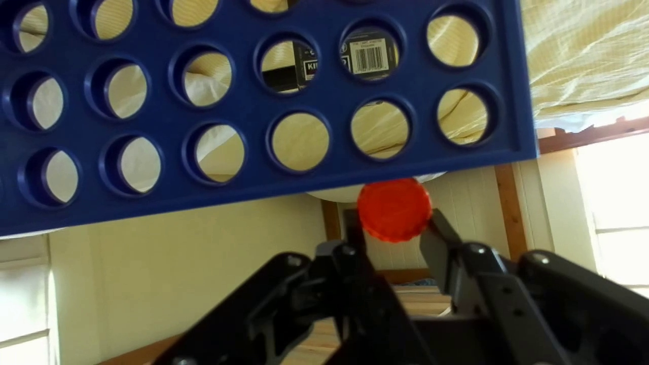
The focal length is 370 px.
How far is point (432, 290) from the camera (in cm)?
164.5
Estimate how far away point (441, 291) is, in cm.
14.3
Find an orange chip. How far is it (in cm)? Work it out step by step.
Position in the image: (395, 208)
Endpoints: (359, 216), (431, 206)
Size in pixels = sqrt((431 - 359)^2 + (216 - 206)^2) = 73 px
Real size ≈ 3.0 cm
Distance = focal length * real size / size in pixels = 370 * 3.0 / 73 = 15.2 cm
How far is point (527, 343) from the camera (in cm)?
7.6
